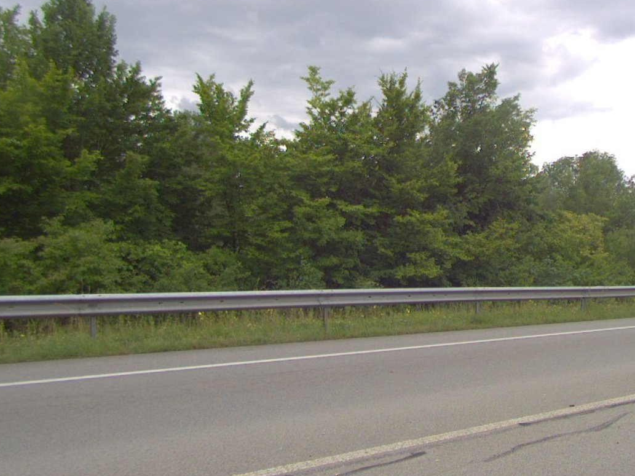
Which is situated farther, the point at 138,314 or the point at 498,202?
the point at 498,202

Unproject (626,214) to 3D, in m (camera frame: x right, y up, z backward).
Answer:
(18.63, 1.42, -34.93)

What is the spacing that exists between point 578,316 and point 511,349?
5.96 metres

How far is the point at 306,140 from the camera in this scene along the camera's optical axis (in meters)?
18.9

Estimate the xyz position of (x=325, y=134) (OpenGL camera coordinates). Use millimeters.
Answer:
(281, 3048, -18655)

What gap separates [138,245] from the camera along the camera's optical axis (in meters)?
15.2

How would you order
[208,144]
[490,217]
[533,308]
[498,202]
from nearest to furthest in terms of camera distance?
[533,308], [208,144], [490,217], [498,202]

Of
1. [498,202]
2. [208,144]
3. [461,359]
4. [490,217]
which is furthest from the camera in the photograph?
[498,202]

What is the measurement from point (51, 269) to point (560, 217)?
66.5 ft

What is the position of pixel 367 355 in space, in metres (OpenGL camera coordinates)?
(0.70, -1.55, -8.24)

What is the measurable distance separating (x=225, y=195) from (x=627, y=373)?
1324 cm

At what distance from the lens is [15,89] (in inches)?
559

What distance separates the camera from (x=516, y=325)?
1185 centimetres

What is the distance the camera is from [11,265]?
1215 cm

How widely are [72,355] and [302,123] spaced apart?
41.9 feet

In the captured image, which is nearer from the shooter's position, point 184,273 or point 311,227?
point 184,273

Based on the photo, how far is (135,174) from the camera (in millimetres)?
17172

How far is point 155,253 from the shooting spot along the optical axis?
15.2 meters

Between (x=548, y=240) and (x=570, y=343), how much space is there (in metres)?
14.1

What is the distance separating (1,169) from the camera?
16.0 metres

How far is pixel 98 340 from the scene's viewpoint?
9073 millimetres

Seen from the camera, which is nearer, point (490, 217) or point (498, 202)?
point (490, 217)

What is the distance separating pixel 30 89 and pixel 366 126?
9.09 meters
